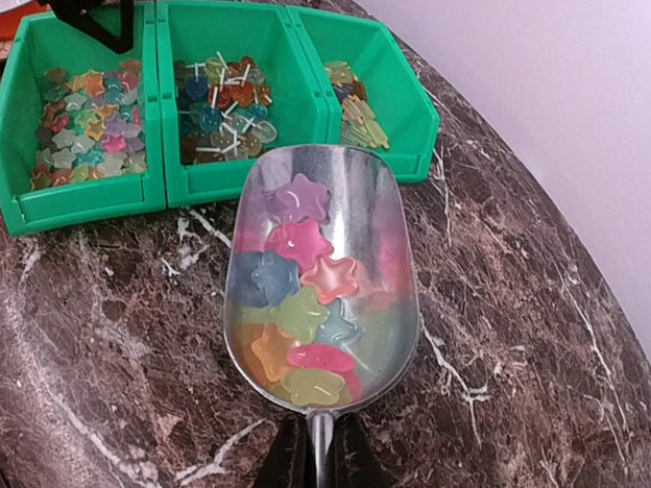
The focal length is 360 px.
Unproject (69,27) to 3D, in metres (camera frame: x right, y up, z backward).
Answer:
(-0.215, 0.184, -0.209)

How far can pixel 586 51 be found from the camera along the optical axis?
0.373m

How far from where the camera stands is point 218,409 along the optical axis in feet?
0.680

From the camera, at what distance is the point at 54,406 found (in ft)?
0.543

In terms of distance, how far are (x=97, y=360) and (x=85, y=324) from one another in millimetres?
26

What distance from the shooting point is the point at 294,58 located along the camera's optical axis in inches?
10.47

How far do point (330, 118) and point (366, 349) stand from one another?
0.202m

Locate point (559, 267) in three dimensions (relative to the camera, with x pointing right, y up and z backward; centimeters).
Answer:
(31.7, -3.1, -41.3)

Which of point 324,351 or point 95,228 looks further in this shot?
point 95,228

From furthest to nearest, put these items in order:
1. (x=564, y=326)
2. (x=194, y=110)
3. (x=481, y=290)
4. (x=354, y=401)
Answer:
(x=564, y=326) → (x=481, y=290) → (x=194, y=110) → (x=354, y=401)

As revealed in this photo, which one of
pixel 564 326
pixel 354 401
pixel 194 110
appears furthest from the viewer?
pixel 564 326

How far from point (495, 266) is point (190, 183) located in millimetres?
314

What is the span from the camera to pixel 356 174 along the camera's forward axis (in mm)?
128

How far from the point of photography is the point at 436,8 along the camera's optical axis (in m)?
0.525

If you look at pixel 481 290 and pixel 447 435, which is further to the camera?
pixel 481 290

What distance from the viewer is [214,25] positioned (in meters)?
0.275

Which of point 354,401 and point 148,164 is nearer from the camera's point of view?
point 354,401

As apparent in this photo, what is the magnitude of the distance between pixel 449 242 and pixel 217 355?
0.818 ft

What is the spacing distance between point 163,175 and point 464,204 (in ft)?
1.053

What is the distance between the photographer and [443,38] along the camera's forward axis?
0.545 meters

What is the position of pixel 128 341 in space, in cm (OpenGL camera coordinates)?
(-13.0, -6.5, -20.6)

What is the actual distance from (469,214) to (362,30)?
0.779 feet

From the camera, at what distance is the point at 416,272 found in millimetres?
318
